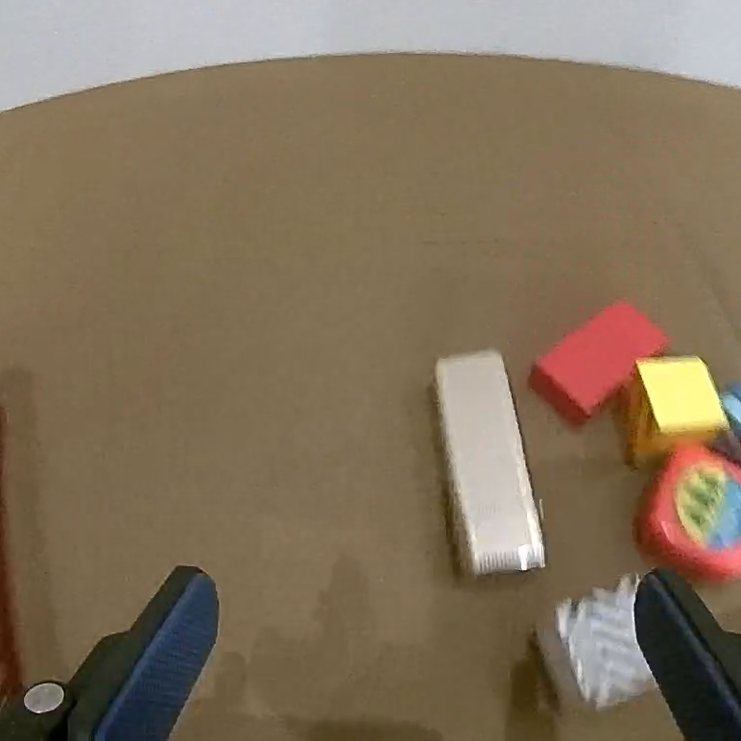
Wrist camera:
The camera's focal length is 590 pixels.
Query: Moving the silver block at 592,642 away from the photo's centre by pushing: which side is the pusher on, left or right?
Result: left
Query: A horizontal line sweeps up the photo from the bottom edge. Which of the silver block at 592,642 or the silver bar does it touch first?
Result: the silver block
